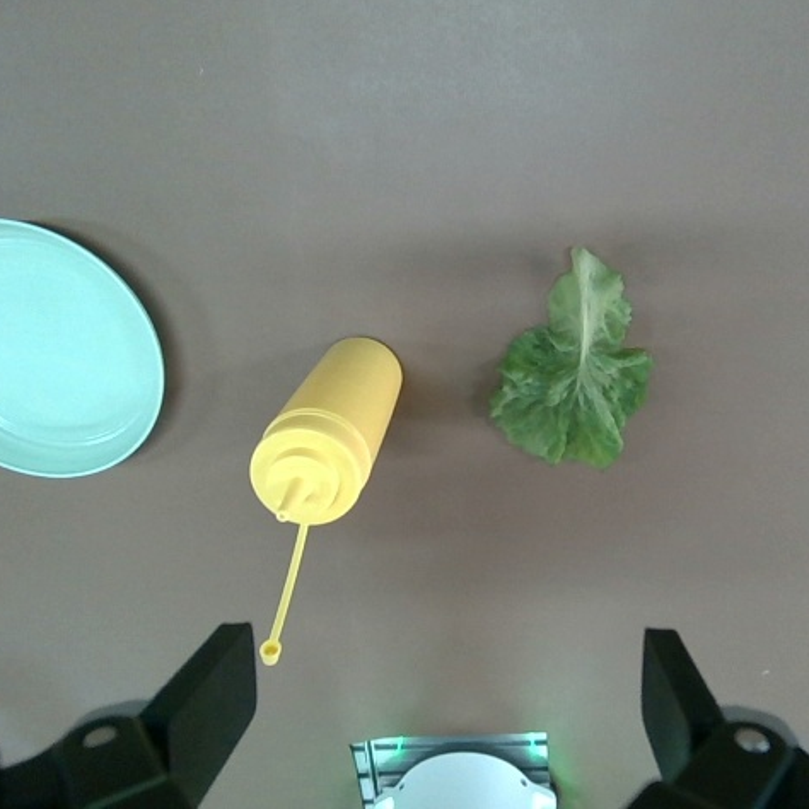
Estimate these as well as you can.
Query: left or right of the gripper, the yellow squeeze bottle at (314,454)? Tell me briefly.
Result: left
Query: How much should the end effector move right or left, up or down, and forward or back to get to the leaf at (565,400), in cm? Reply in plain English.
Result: 6.5 centimeters to the right, 2.2 centimeters up and 34.5 centimeters forward in the gripper frame.
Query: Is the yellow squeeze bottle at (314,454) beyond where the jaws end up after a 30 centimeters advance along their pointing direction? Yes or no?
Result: no
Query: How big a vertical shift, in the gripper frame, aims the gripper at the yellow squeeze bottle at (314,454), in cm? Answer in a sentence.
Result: That's 1.0 centimeters up, gripper frame.
